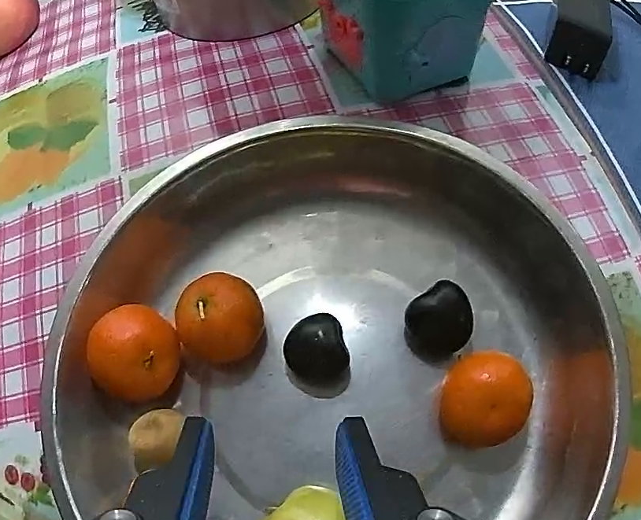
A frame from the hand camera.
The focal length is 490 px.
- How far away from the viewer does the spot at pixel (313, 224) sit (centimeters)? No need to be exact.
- 23 cm
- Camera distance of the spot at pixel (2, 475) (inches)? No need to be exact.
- 7 in
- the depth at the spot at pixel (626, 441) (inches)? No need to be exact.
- 6 in
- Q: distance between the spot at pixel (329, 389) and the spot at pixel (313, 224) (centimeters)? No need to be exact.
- 8 cm
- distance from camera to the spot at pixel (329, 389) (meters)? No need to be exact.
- 0.20 m
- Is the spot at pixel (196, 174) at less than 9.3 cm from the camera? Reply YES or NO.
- NO
